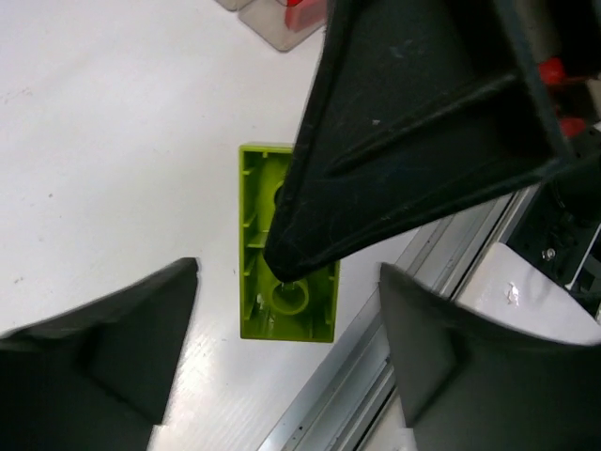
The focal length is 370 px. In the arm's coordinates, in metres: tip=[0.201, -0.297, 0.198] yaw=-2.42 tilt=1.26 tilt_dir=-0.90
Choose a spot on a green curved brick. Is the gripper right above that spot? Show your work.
Green curved brick: at (297, 310)
Spot straight below the gripper: (285, 270)
Error right in the picture ~ 0.003 m
Error up in the picture ~ -0.018 m
Picture right, in the arm's axes = (cos(yaw), sin(yaw)) = (cos(-2.42), sin(-2.42)) = (-0.751, -0.661)
Picture up, in the arm's axes = (-sin(yaw), cos(yaw)) = (0.661, -0.751)
Move = error right * picture right + error up * picture up = 0.003 * (-0.751, -0.661) + (-0.018) * (0.661, -0.751) = (-0.014, 0.012) m
Target = tip + move = (0.201, -0.297) + (-0.014, 0.012) = (0.187, -0.285) m
Distance to move = sqrt((-0.014)**2 + 0.012**2) = 0.018 m
Lined up (within 0.02 m)? 0.018 < 0.02, so yes
